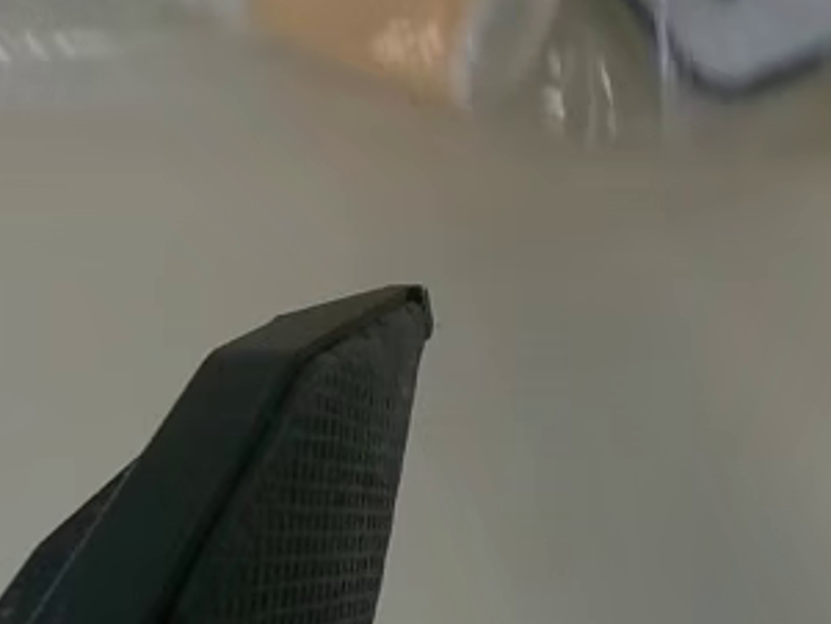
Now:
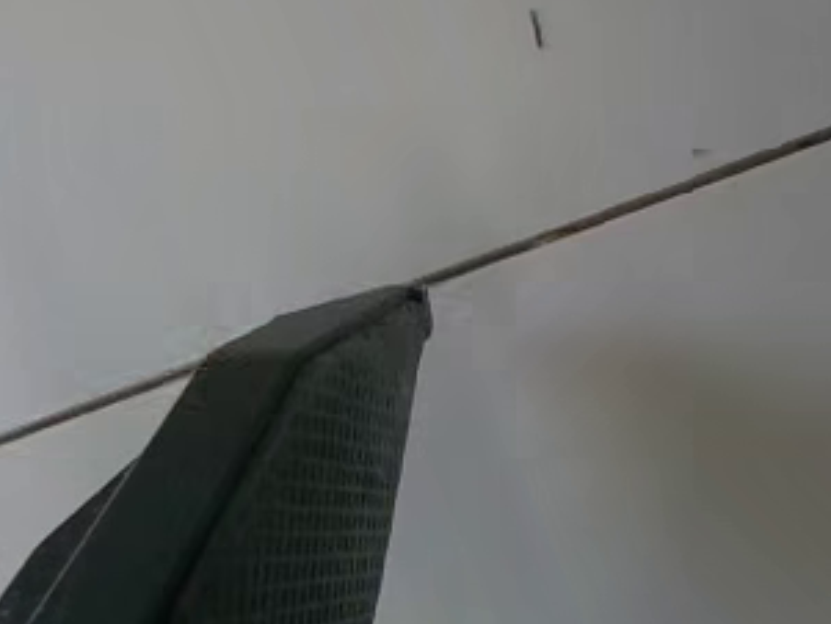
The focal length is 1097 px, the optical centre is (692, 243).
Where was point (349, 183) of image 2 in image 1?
out of view
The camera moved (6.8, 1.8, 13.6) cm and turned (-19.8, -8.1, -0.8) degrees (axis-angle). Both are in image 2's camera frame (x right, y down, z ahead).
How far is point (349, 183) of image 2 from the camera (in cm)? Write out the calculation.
Same point in image 1: out of view, so can't triangulate
Depth: about 11.9 cm
